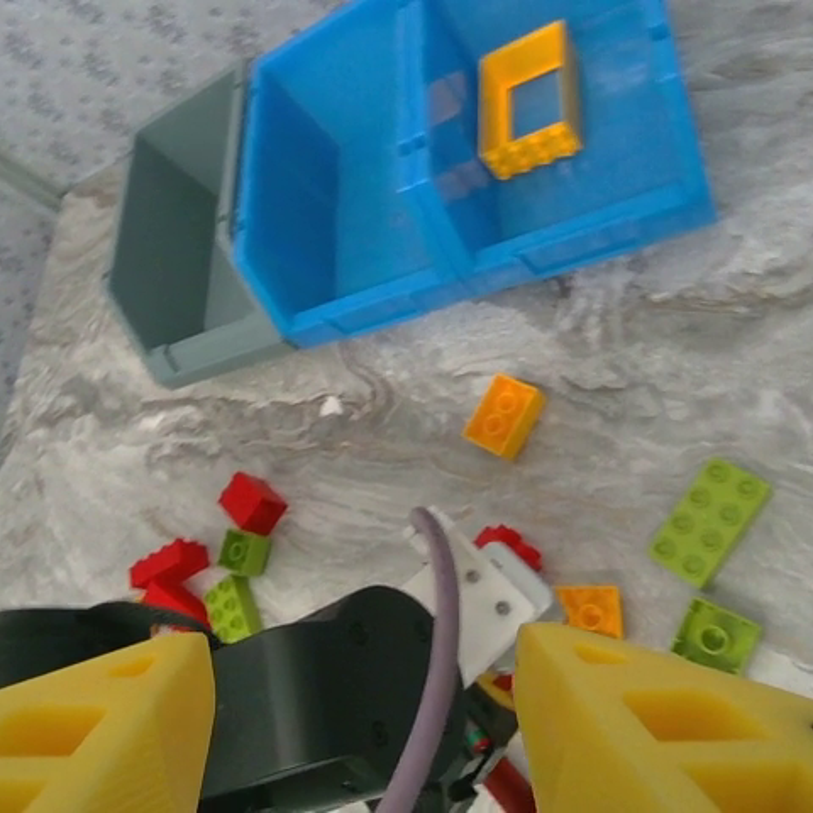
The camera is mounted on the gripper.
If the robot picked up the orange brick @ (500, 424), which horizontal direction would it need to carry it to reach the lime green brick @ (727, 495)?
Right.
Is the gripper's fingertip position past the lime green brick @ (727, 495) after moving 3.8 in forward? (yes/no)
No.
